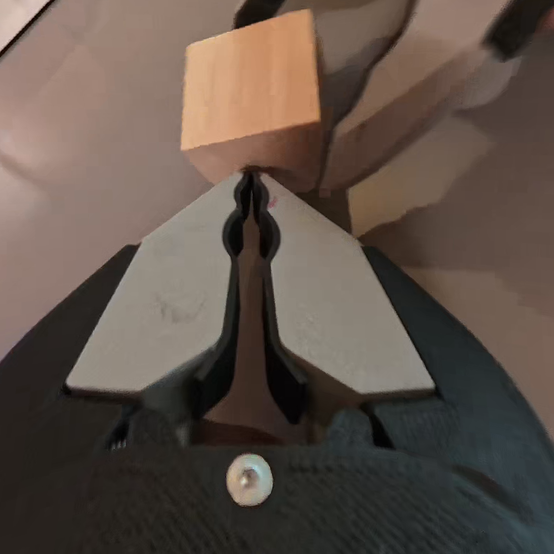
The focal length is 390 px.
The 3D distance between point x=265, y=472 and point x=167, y=157 comes to 0.17 metres.
Point x=461, y=116 and point x=61, y=33 sit about 0.28 metres from each other.
Looking through the camera, point x=77, y=179 is about 0.21 metres away.
The extra depth of point x=4, y=341 over point x=252, y=322 is 0.03 metres.
The camera sees point x=61, y=33 at a depth of 0.25 metres.
In this image, the depth of point x=461, y=116 is roughly 0.16 metres.
Weighing point x=265, y=472 against point x=167, y=157 for camera distance, the nearer is point x=265, y=472.
From point x=252, y=322 to point x=4, y=341 it is 0.13 metres.
